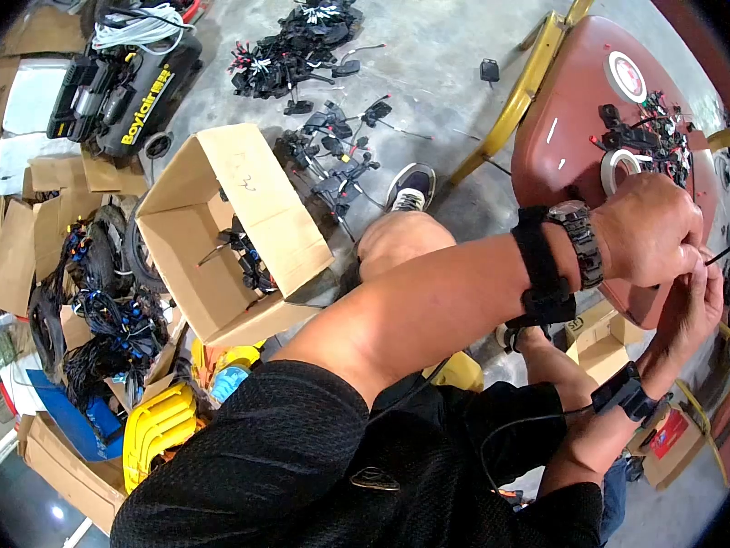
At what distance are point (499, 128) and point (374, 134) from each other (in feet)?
1.395

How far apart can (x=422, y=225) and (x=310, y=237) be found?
35.2 centimetres

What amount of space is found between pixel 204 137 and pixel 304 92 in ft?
1.148

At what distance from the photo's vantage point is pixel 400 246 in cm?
26.3

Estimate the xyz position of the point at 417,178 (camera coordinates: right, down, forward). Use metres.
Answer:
(0.126, -0.227, 0.635)

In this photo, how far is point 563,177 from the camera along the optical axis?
225 millimetres

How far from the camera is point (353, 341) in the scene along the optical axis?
0.646 ft

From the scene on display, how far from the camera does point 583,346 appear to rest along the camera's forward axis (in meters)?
0.699

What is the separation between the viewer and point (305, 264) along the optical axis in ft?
1.822

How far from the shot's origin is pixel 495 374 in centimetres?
81.6

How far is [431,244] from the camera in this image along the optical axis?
0.256m

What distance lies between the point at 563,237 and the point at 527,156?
14.5 cm

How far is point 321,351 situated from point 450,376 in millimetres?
394

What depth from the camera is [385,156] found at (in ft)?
2.250

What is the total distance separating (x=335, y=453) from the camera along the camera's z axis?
0.145 meters

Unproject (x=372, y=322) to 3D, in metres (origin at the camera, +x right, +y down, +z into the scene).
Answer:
(0.005, 0.035, 0.199)

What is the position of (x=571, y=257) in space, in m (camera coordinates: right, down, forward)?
(0.137, -0.011, 0.148)
